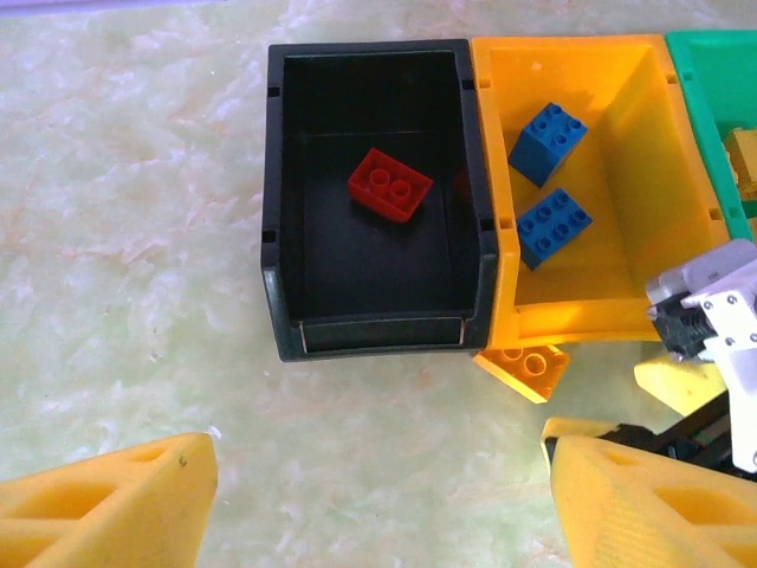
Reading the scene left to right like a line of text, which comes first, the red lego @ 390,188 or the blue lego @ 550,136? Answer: the red lego
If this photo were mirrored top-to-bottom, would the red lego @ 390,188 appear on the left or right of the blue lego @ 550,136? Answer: left
